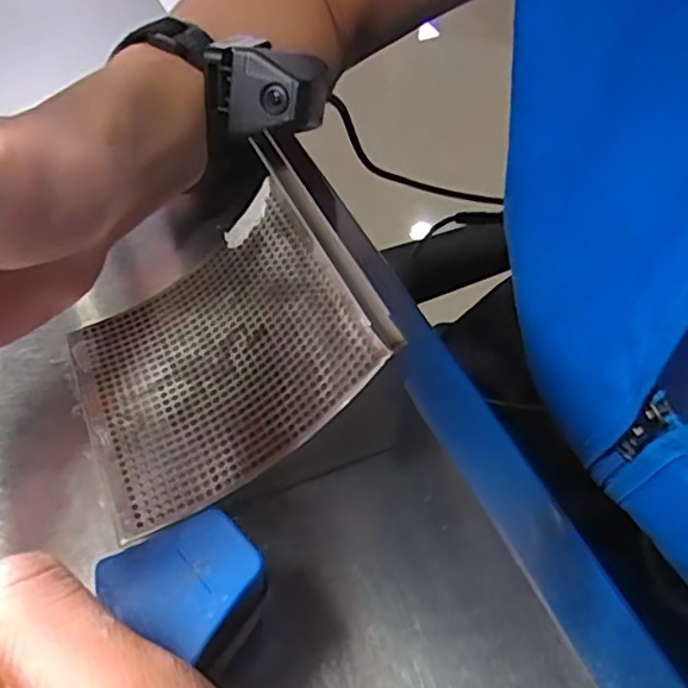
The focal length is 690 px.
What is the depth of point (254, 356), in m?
0.24
